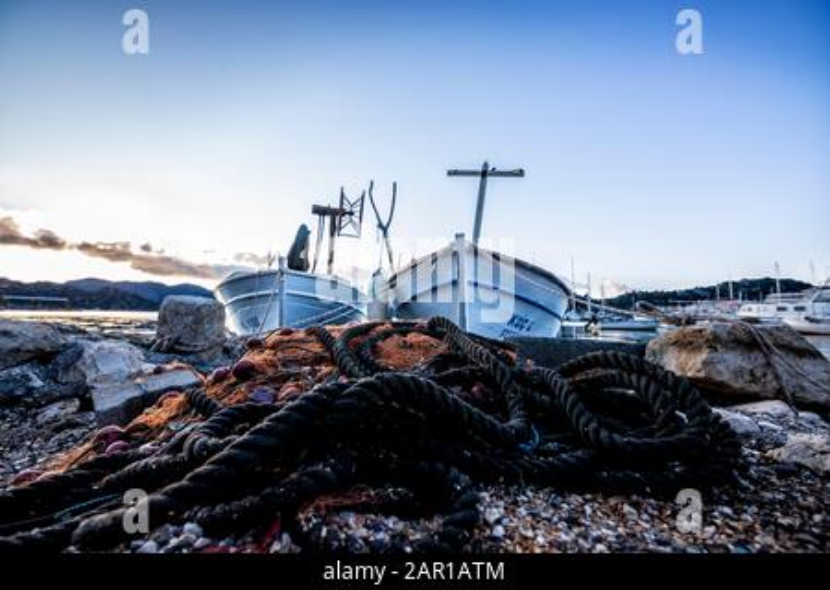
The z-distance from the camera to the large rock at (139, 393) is 2.84 m.
